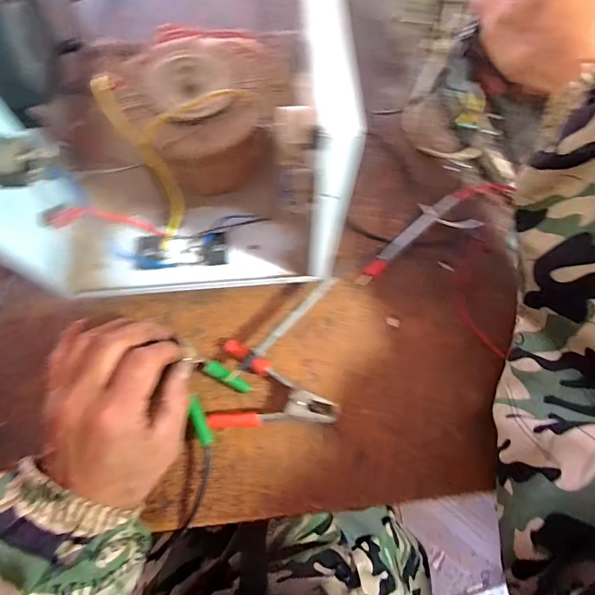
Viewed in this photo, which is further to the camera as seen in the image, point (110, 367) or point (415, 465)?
point (415, 465)

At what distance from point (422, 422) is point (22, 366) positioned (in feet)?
1.14

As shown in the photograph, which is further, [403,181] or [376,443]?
[403,181]

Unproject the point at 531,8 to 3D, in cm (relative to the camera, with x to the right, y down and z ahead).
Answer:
(15.5, -19.2, 25.4)

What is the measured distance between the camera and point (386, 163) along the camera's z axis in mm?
403

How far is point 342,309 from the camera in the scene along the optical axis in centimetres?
36.7

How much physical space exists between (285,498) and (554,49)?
371 millimetres

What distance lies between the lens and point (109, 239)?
36.6cm

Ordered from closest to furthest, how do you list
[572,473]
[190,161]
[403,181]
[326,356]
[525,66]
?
[572,473] → [525,66] → [190,161] → [326,356] → [403,181]

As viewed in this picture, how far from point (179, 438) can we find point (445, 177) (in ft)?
1.15

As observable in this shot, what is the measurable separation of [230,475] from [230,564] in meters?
0.28

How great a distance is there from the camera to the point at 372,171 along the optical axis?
0.40 m

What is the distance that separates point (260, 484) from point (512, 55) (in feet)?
1.21

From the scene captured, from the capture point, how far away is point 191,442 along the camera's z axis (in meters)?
0.33

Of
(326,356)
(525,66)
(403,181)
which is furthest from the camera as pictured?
(403,181)

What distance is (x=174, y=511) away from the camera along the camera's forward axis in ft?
1.04

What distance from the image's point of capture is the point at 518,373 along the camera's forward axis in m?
0.33

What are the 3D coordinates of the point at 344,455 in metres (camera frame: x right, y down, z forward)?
(0.039, 0.130, 0.326)

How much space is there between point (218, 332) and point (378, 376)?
5.85 inches

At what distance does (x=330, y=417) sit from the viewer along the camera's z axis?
1.055 feet

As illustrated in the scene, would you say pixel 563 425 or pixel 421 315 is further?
pixel 421 315

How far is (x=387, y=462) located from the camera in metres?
0.32

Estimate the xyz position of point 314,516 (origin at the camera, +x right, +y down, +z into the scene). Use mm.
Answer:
(24, 308, 562)
